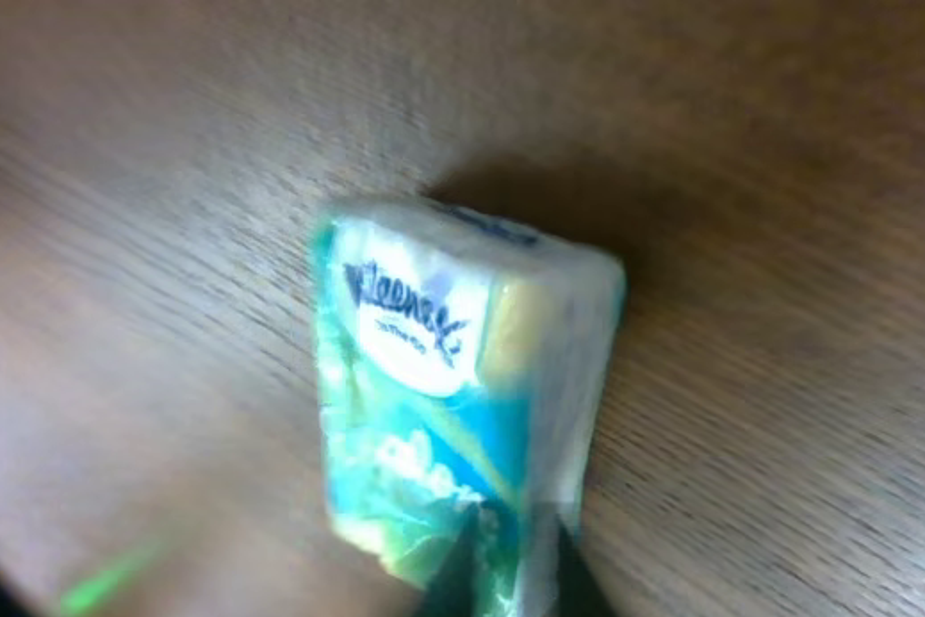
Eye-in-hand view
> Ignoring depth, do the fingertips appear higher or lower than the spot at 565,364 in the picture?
lower
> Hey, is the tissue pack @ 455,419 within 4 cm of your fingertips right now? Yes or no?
yes
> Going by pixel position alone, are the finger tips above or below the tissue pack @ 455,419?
below
